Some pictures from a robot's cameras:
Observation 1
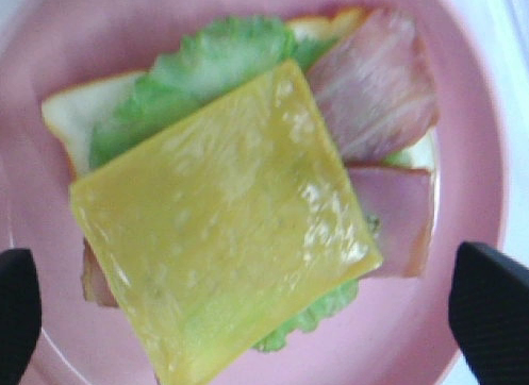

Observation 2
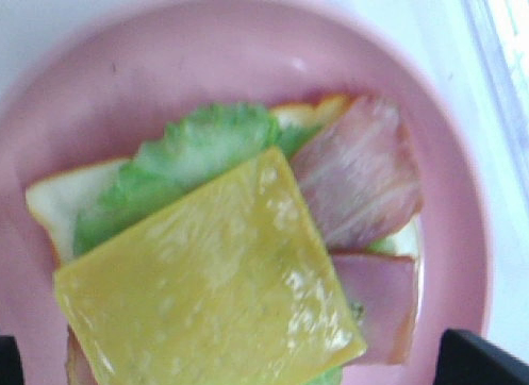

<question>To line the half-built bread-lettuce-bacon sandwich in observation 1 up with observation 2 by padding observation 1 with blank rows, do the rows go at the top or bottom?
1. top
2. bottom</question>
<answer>1.</answer>
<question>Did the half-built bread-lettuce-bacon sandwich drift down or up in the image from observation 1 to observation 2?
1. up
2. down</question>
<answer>2.</answer>
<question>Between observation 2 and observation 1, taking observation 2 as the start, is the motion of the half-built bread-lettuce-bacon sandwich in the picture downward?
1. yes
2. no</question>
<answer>2.</answer>
